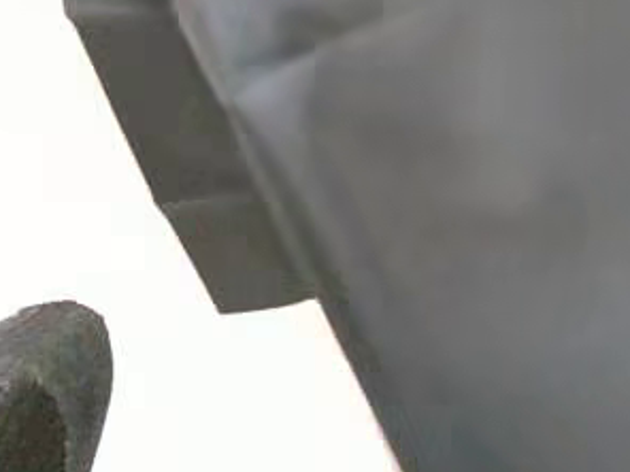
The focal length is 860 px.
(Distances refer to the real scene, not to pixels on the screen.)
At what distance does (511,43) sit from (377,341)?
0.098m

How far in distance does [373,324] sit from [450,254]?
0.97 inches

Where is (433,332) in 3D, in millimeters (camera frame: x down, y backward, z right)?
(21, -190, 26)

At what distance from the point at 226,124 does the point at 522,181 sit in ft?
0.290

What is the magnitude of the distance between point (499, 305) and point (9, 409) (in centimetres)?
13.3

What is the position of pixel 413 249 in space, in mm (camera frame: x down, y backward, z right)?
(3, -204, 23)

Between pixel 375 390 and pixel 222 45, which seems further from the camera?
pixel 222 45

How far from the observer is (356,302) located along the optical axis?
7.88 inches

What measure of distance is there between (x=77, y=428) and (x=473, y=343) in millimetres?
114

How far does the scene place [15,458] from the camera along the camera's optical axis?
76 millimetres

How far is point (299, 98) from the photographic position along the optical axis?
24.4cm

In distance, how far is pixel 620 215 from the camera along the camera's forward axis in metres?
0.197

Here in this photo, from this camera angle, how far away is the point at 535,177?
20.9cm

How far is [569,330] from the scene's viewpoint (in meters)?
0.183

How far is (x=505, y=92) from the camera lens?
228 millimetres

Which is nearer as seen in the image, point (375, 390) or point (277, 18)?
point (375, 390)

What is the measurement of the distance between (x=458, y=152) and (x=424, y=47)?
4.2 centimetres

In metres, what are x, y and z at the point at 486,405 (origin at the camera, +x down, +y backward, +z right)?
(0.035, -0.177, 0.035)

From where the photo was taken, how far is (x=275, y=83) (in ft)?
0.821

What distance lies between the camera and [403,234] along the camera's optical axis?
207 mm
